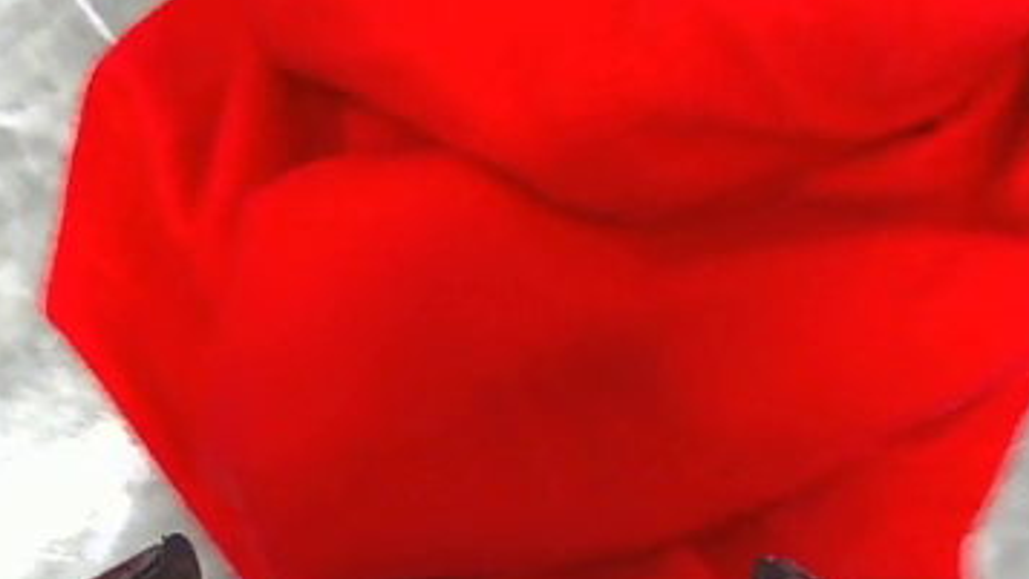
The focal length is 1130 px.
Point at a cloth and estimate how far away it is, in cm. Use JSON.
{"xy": [638, 151], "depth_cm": 19.5}
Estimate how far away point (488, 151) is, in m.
0.20
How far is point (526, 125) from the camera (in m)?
0.20
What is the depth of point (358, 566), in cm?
18.5
